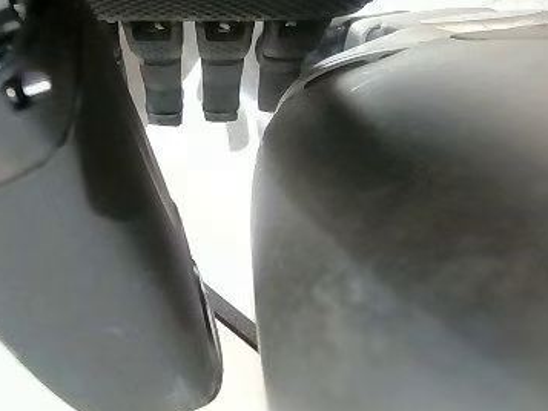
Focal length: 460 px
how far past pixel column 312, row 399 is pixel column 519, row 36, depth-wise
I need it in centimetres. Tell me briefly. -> My estimate is 5 cm.
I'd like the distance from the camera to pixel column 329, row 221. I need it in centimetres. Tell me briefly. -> 8 cm, roughly.
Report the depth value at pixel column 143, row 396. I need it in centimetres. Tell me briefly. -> Close to 8 cm.
